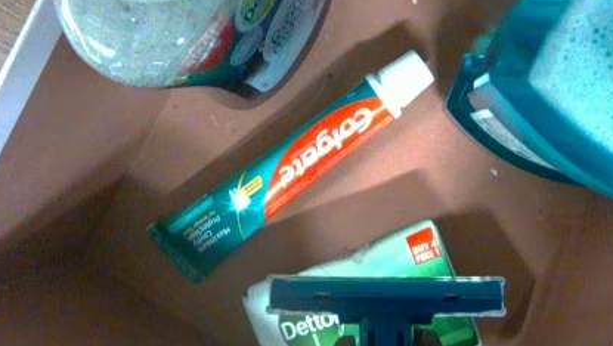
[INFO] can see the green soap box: yes
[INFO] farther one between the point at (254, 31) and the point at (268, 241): the point at (268, 241)
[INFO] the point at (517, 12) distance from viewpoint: 91 mm
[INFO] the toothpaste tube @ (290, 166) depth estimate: 206 mm
